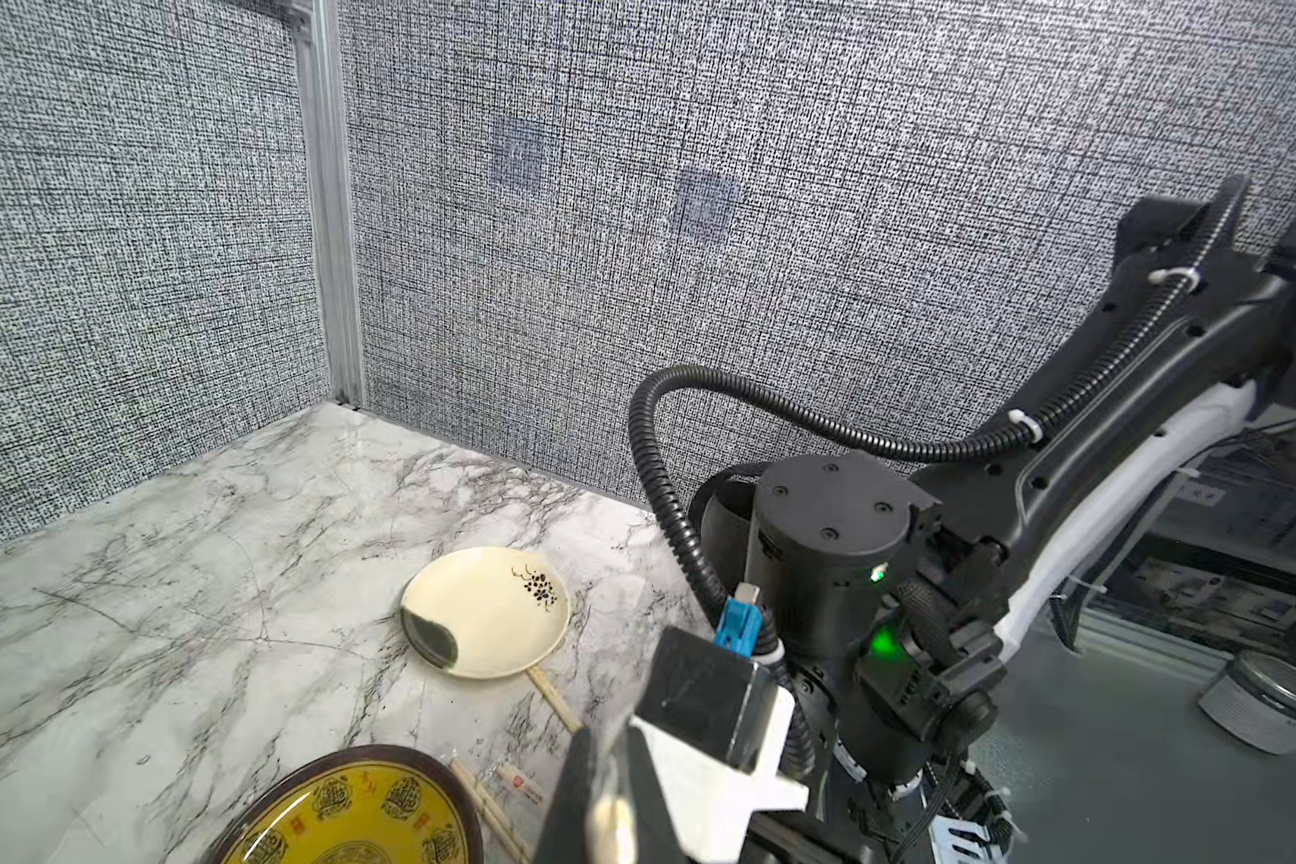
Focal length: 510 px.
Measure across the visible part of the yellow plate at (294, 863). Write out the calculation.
Physical size ≈ 13.7 cm
Edges: (229, 827), (478, 827)
Size in the image = 478 - 229 = 249 px
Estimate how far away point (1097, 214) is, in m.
0.463
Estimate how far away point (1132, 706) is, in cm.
50.2
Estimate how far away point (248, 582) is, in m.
0.446
